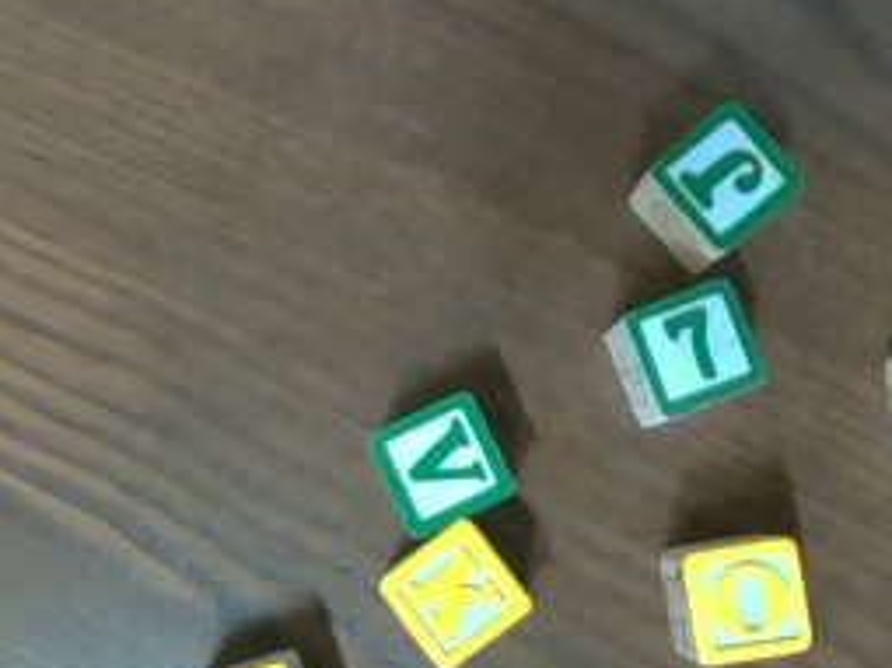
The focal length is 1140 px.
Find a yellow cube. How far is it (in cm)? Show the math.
Pixel: (459, 603)
Opposite edges: (421, 550), (490, 642)
Apparent span = √((490 − 421)² + (642 − 550)²) = 115 px
Real span ≈ 3.0 cm
Depth = focal length × real span / apparent span = 1140 × 3.0 / 115 = 29.7 cm
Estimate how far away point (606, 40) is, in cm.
33.1
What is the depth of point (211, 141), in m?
0.338
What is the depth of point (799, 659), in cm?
32.3
